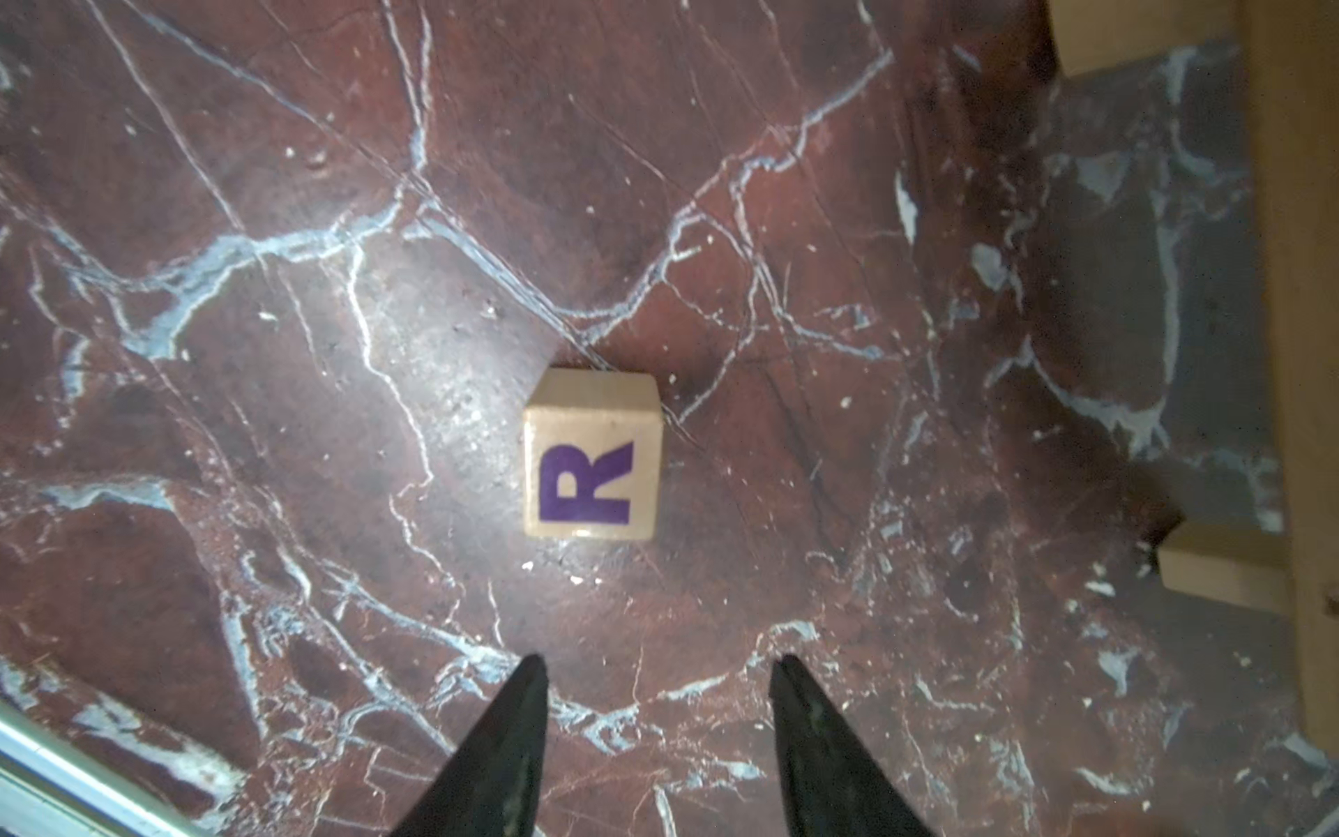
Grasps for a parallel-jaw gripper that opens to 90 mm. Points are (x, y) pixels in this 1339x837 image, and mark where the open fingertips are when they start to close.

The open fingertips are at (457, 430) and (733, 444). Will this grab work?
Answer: Yes

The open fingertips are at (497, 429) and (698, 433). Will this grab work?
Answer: Yes

